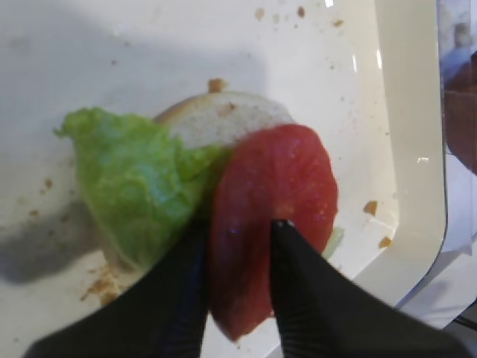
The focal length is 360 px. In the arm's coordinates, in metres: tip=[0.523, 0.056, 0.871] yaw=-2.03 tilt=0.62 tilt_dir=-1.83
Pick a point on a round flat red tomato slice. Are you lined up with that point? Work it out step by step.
Round flat red tomato slice: pixel (271, 212)
Where the gripper would land, going straight down: (242, 246)
Offset right in the picture ≈ 0.010 m
Offset up in the picture ≈ 0.011 m
Picture right, in the arm's axes = (cos(yaw), sin(yaw)) = (cos(-2.03), sin(-2.03)) = (-0.443, -0.896)
Picture up, in the arm's axes = (-sin(yaw), cos(yaw)) = (0.896, -0.443)
Move = offset right · picture right + offset up · picture up = 0.010 · (-0.443, -0.896) + 0.011 · (0.896, -0.443) = (0.005, -0.014) m
Goal = tip + move = (0.523, 0.056) + (0.005, -0.014) = (0.528, 0.042) m
Length of the move = √(0.005² + (-0.014)²) = 0.015 m
Lined up (within 0.02 m)? 0.015 < 0.02, so yes
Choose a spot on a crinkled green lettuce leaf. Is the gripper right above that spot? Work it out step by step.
Crinkled green lettuce leaf: pixel (131, 182)
Where the gripper would land, going straight down: (242, 246)
Offset right in the picture ≈ -0.033 m
Offset up in the picture ≈ 0.027 m
Picture right, in the arm's axes = (cos(yaw), sin(yaw)) = (cos(-2.03), sin(-2.03)) = (-0.443, -0.896)
Picture up, in the arm's axes = (-sin(yaw), cos(yaw)) = (0.896, -0.443)
Move = offset right · picture right + offset up · picture up = -0.033 · (-0.443, -0.896) + 0.027 · (0.896, -0.443) = (0.039, 0.018) m
Goal = tip + move = (0.523, 0.056) + (0.039, 0.018) = (0.562, 0.074) m
Length of the move = √(0.039² + 0.018²) = 0.043 m
Lined up (within 0.02 m)? 0.043 ≥ 0.02, so no
